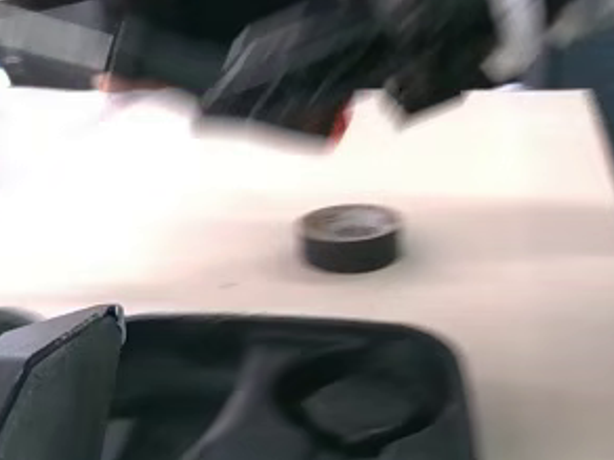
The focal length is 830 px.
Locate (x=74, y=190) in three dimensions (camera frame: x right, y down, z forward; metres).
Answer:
(-0.147, -0.024, 0.533)

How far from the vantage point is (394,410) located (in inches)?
10.08

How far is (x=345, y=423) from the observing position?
249 mm

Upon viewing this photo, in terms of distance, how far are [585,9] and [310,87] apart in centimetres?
10.9

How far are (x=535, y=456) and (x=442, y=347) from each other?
0.046m

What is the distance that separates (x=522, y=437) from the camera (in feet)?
0.876

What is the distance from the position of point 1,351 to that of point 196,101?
26.3cm

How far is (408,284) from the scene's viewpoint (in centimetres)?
38.2

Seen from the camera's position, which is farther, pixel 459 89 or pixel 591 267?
pixel 591 267

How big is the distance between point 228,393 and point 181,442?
0.028 meters

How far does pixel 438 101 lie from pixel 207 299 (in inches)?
5.40

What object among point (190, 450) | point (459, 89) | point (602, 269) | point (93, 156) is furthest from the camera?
point (93, 156)

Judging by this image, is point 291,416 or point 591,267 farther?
point 591,267

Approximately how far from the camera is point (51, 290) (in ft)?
1.283

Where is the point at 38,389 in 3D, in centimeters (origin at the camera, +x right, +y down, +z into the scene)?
(-2.5, 1.5, 7.6)

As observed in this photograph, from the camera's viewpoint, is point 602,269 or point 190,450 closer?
point 190,450

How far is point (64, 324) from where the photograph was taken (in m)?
0.090

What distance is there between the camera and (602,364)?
0.306m

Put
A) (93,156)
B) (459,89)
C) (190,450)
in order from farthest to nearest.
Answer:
1. (93,156)
2. (459,89)
3. (190,450)

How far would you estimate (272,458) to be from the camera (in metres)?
0.228

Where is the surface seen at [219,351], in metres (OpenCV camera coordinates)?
(-0.030, 0.043, 0.287)

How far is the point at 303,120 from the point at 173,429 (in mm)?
134

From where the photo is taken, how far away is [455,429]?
23.2cm
